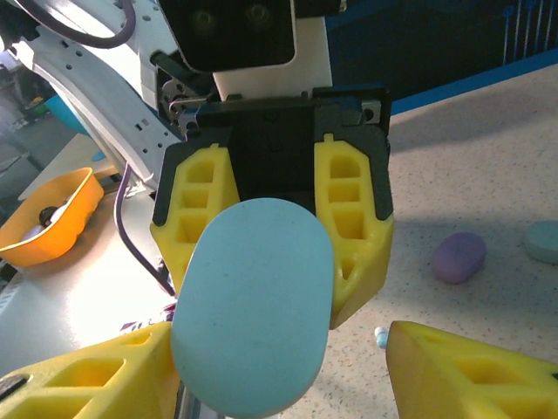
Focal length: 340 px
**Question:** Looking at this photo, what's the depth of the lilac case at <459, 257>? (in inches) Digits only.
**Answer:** 13.7

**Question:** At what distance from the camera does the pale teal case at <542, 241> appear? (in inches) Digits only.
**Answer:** 13.0

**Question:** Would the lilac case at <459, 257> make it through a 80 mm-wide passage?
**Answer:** Yes.

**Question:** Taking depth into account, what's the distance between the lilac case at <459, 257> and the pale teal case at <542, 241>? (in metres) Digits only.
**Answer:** 0.077

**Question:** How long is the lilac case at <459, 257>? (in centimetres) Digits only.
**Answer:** 6.2

